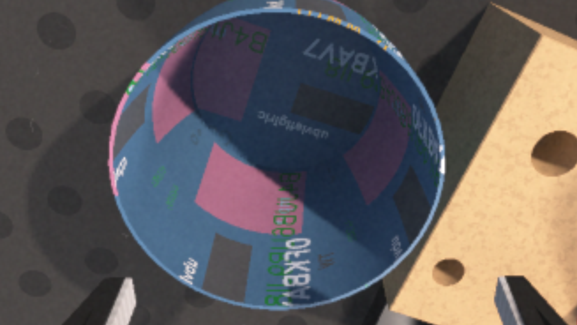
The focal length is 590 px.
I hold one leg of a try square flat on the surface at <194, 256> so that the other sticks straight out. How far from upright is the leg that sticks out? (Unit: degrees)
88
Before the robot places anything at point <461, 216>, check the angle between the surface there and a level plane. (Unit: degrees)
0
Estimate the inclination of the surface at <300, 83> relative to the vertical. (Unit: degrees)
90
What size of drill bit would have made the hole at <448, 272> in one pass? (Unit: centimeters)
1.1
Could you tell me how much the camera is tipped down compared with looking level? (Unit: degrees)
64
